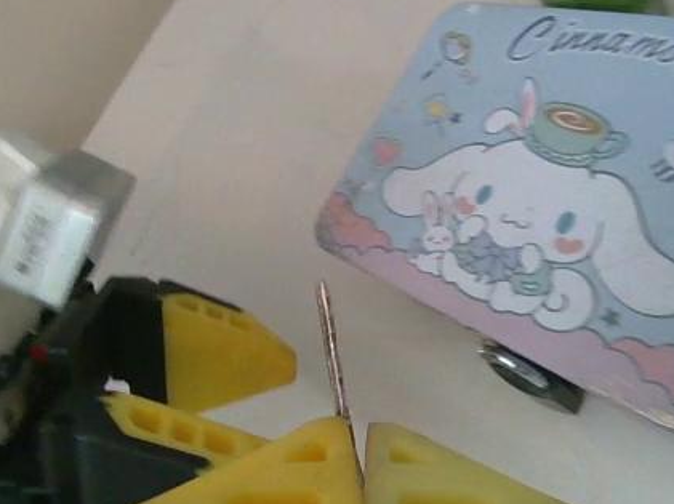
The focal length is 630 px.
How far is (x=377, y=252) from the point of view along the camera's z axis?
0.25m

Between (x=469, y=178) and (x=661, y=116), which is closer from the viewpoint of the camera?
(x=661, y=116)

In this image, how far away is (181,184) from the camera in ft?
1.66

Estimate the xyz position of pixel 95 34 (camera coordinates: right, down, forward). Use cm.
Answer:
(-26.5, -23.9, 68.5)

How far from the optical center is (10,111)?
2.166ft

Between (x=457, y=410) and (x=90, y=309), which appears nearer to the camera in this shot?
(x=90, y=309)

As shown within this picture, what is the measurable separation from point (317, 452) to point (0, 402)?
0.501ft

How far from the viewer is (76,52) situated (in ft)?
2.23

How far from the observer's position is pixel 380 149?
27.5cm

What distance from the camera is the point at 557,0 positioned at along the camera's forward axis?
272mm

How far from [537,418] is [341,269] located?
0.465ft

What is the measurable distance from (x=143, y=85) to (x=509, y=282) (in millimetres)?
510

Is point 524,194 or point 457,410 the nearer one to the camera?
point 524,194

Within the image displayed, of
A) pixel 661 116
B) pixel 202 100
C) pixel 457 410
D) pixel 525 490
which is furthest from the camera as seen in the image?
pixel 202 100

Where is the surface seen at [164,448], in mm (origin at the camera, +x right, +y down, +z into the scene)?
(-49, 56, 181)

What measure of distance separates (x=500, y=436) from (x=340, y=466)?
0.21 m

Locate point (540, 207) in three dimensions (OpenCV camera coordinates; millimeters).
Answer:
(71, -16, 216)

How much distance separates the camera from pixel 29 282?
19.6 centimetres

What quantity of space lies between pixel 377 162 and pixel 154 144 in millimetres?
343

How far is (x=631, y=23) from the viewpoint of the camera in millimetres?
220

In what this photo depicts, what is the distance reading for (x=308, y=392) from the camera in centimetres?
34.3

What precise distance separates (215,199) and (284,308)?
0.420 ft

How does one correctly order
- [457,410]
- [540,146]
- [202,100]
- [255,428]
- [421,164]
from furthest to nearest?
1. [202,100]
2. [255,428]
3. [457,410]
4. [421,164]
5. [540,146]
